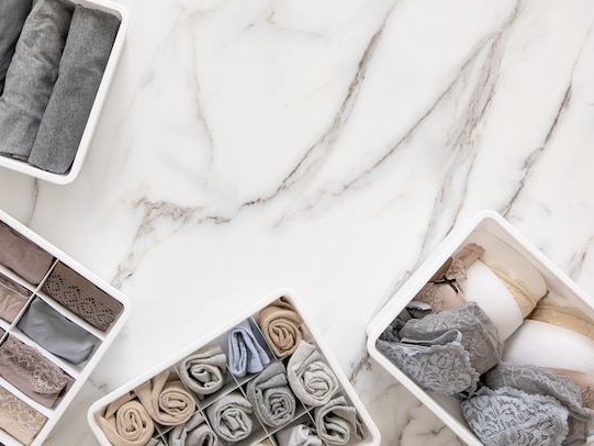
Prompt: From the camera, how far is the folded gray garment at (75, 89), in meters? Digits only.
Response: 1.249

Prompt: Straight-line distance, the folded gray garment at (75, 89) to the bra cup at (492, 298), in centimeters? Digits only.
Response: 62.4

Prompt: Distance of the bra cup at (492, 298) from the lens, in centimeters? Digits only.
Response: 131.9

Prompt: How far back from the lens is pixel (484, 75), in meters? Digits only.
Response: 1.378

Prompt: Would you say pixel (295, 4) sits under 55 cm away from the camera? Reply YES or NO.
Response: NO.

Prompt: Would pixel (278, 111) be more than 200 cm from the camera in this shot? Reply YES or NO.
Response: NO.

